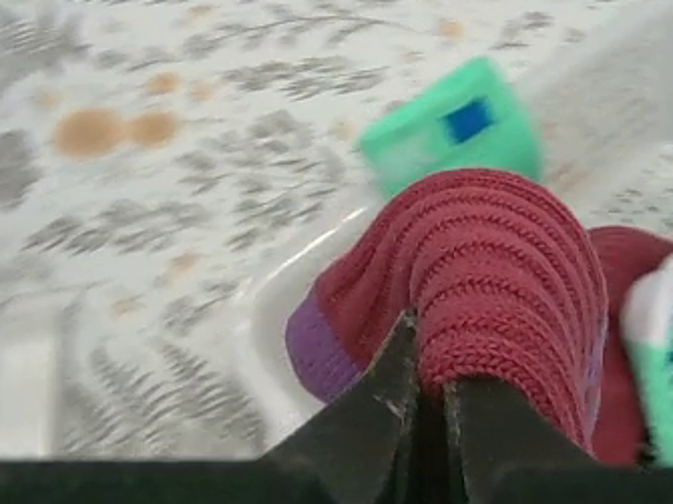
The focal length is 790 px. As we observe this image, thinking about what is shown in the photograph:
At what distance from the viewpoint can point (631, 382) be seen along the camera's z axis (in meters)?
0.35

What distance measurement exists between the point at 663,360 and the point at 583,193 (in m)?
0.15

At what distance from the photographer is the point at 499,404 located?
0.10 m

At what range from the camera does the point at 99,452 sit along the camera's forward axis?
0.42 meters

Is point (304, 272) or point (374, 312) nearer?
point (374, 312)

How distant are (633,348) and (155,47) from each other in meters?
0.38

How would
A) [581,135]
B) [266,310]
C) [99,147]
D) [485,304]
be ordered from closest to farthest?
[485,304], [266,310], [581,135], [99,147]

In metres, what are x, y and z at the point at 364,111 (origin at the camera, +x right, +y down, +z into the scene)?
(0.019, -0.093, 0.520)

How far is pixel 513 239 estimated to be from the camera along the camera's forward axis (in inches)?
5.14

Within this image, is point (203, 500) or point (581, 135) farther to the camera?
point (581, 135)

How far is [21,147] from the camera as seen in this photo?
0.52 meters

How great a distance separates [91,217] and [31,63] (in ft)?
0.45

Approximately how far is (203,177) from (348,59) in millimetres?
131

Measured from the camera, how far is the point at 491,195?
0.14m

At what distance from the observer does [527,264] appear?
12.7cm

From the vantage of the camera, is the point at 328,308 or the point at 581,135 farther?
the point at 581,135

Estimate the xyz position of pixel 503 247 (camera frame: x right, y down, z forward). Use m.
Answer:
(0.028, -0.001, 0.129)

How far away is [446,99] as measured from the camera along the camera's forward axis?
35.3 cm

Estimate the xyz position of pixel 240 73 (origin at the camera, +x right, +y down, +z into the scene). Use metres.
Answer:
(-0.064, -0.121, 0.541)

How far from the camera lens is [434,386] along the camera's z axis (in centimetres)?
10.8

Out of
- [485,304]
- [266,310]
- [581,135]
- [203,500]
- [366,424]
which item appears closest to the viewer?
[203,500]

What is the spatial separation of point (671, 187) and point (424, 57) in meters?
0.19
